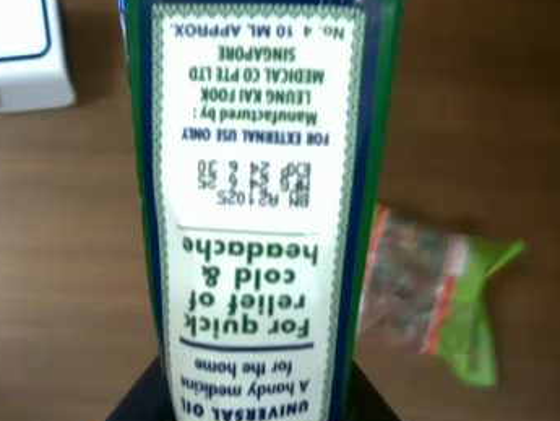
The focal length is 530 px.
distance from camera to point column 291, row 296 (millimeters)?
64 millimeters
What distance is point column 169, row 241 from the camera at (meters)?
0.063 meters
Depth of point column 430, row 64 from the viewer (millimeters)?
591 millimeters
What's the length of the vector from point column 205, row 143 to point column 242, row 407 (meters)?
0.034 meters
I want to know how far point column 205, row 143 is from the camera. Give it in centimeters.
5.9 centimeters
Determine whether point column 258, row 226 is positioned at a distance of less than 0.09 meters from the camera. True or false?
true
